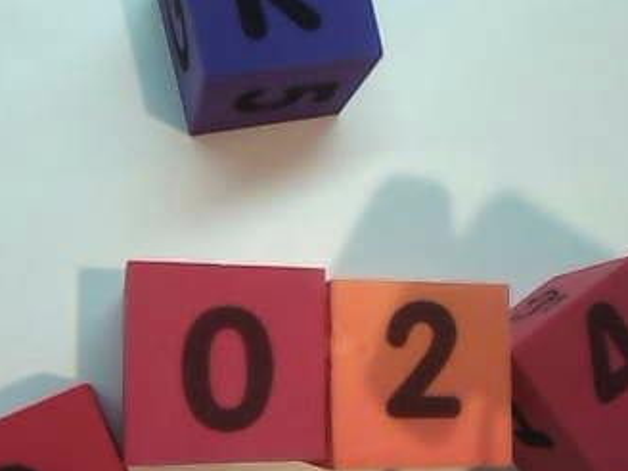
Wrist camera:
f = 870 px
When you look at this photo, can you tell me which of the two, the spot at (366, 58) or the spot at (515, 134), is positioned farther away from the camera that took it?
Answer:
The spot at (515, 134)
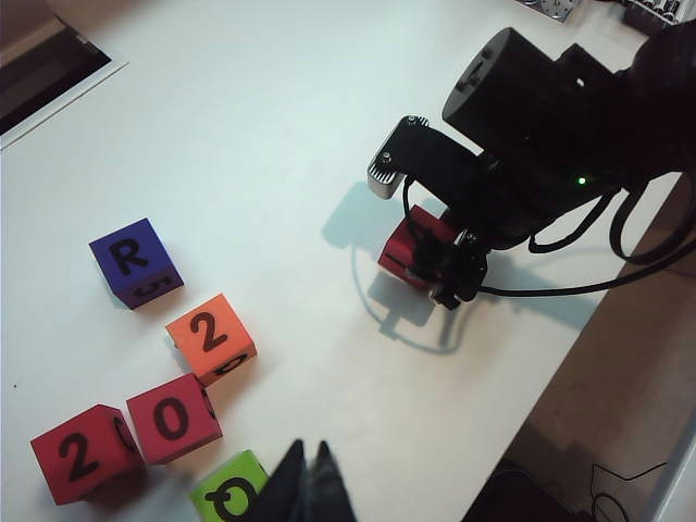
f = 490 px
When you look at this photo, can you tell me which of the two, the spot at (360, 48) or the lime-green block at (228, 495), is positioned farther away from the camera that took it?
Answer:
The spot at (360, 48)
